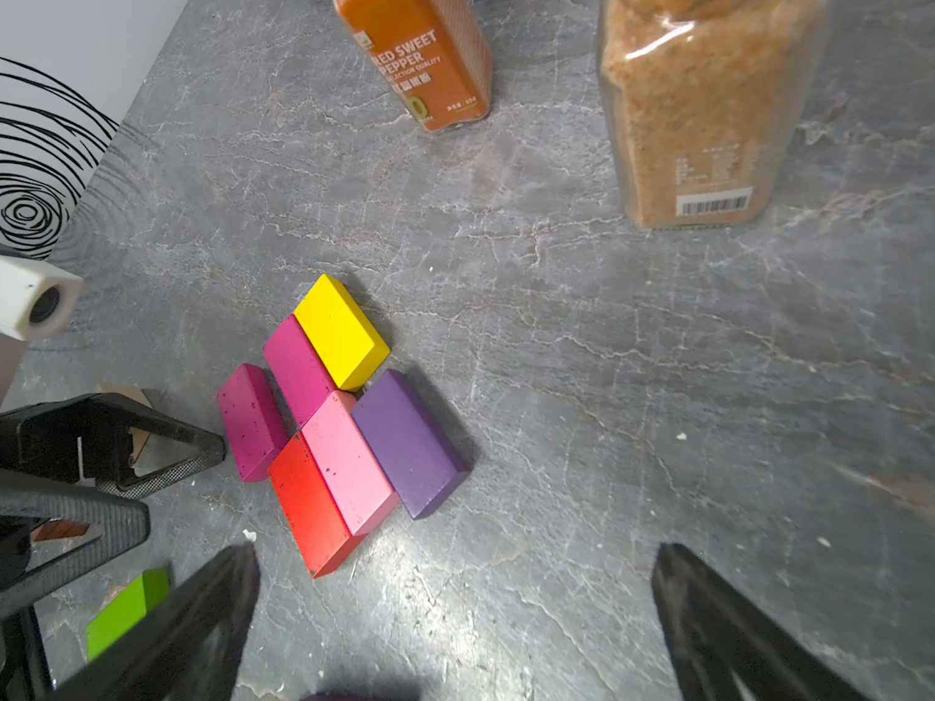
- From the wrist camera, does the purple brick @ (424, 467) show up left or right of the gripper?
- left
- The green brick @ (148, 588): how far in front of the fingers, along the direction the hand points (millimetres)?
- 93 millimetres
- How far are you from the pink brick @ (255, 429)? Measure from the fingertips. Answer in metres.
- 0.180 metres
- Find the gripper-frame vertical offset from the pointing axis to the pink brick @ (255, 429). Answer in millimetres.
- down by 64 millimetres
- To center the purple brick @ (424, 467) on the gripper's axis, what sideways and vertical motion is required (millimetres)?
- left by 15 millimetres and down by 44 millimetres
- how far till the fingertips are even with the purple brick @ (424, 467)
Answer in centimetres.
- 7.4 centimetres
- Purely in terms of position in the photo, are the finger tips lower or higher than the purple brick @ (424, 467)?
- lower
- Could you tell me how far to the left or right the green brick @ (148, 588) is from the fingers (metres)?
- left by 0.185 metres
